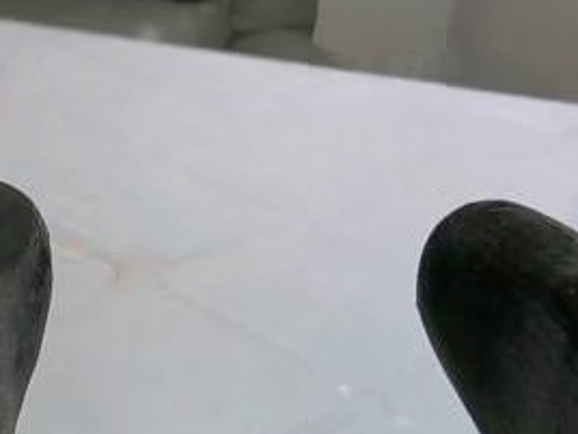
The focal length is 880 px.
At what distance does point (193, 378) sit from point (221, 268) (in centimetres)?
9.0

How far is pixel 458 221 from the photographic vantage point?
10.3cm

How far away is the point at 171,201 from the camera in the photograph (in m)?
0.488

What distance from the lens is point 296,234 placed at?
482 millimetres

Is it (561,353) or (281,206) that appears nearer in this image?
(561,353)

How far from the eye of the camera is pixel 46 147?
52.2cm

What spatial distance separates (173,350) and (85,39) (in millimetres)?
547

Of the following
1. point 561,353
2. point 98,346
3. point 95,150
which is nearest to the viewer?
point 561,353

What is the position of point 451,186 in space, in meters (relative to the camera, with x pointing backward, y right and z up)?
(-0.610, 0.107, 0.021)

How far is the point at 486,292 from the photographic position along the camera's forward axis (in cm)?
9.4

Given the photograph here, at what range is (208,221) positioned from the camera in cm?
47.4

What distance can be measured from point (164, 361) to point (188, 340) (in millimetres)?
20

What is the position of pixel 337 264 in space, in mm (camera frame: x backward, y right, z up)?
(-459, 24, -24)

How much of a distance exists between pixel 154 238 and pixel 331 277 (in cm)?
9.0

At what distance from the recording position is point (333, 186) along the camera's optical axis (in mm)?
558

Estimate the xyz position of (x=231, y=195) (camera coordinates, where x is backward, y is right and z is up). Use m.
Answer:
(-0.511, -0.033, 0.013)

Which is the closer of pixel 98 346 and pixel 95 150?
pixel 98 346

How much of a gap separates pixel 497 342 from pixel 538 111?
0.851m

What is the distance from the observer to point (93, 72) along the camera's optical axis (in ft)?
2.455

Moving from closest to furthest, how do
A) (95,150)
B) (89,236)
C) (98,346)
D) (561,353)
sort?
(561,353)
(98,346)
(89,236)
(95,150)

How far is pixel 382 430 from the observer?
1.124 feet
